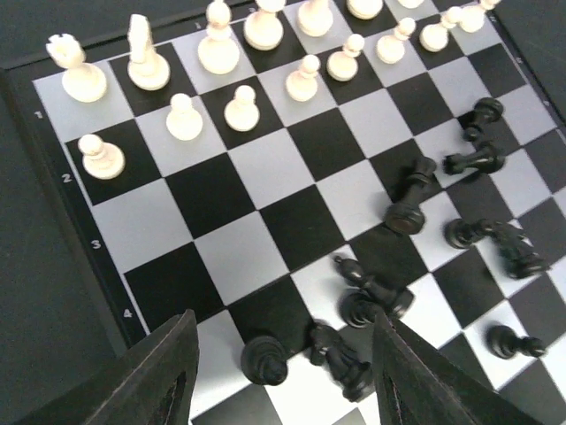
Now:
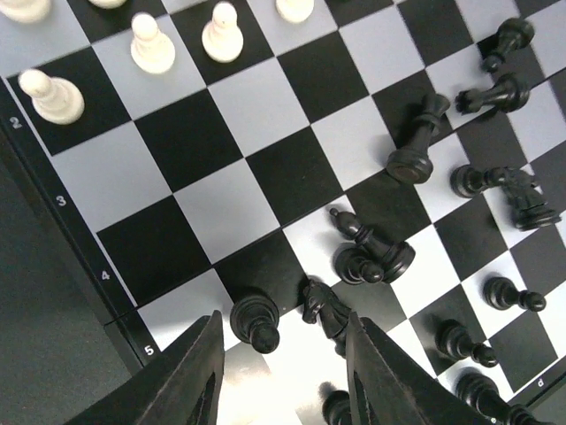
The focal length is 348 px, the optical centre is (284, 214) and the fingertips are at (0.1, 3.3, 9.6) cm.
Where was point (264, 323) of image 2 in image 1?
[273, 356]
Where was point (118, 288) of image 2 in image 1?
[137, 326]
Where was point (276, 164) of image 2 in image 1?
[285, 216]
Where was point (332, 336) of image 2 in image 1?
[339, 378]
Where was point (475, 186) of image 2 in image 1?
[466, 237]
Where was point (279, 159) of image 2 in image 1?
[288, 212]
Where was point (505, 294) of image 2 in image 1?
[507, 341]
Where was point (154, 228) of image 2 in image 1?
[175, 271]
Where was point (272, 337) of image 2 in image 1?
[281, 369]
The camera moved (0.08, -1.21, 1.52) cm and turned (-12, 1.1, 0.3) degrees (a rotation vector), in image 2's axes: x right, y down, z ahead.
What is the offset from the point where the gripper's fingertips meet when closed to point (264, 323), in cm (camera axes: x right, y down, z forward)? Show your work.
Match in image 1: (273, 356)
Lens distortion: small
With the camera's turn undone = (273, 356) rotated by (12, -1.1, -0.3) degrees = (268, 277)
Disparity in y = 277 - 323 = -46 px
Pixels from centre = 277 - 214 = 63 px
Depth = (focal length * move down - pixels from centre * move ahead) / disparity = (348 * (-1.21) - 63 * 1.52) / (-46) = (-421.08 - 95.76) / (-46) = -516.84 / (-46) = 11.2 cm
Right of the camera = (x - centre x) * depth / focal length = (264 - 284) * 11.2 / 348 = -0.6 cm
Down from the camera = (y - centre y) * depth / focal length = (323 - 214) * 11.2 / 348 = 3.5 cm
From the fingertips = (right, down, depth) - fingertips = (-0.6, 3.5, 11.2) - (0.1, 3.3, 9.6) = (-0.7, 0.2, 1.6) cm
Between the fingers? maybe
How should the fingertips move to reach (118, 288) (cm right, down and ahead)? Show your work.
Match in image 1: (137, 326)
Lens distortion: small
With the camera's turn undone = (137, 326) rotated by (12, -1.1, -0.3) degrees = (136, 251)
Disparity in y = 251 - 288 = -37 px
Pixels from centre = 251 - 214 = 37 px
Depth = (focal length * move down - pixels from centre * move ahead) / disparity = (348 * (-1.21) - 37 * 1.52) / (-37) = (-421.08 - 56.24) / (-37) = -477.32 / (-37) = 12.9 cm
Right of the camera = (x - centre x) * depth / focal length = (118 - 284) * 12.9 / 348 = -6.2 cm
Down from the camera = (y - centre y) * depth / focal length = (288 - 214) * 12.9 / 348 = 2.7 cm
From the fingertips = (right, down, depth) - fingertips = (-6.2, 2.7, 12.9) - (0.1, 3.3, 9.6) = (-6.3, -0.6, 3.3) cm
Between the fingers? no
